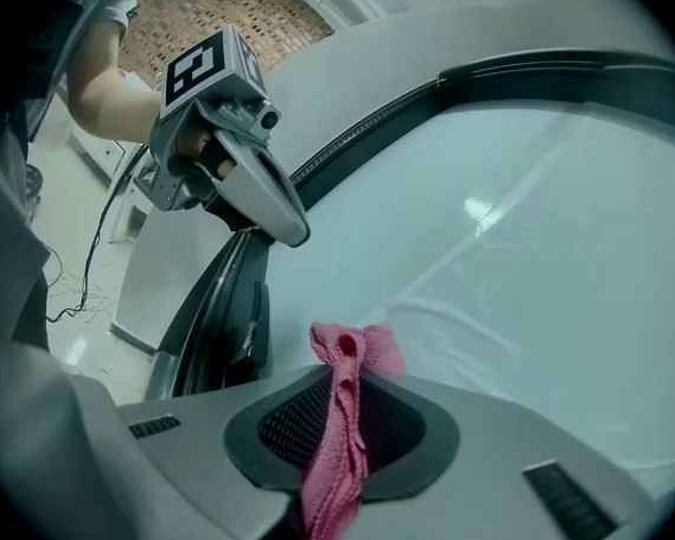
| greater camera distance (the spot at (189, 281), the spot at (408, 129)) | The spot at (189, 281). |
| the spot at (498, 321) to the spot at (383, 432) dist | 9.4 cm. |
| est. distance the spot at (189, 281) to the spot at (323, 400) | 71.0 cm. |
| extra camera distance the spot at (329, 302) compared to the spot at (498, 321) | 11.0 cm. |
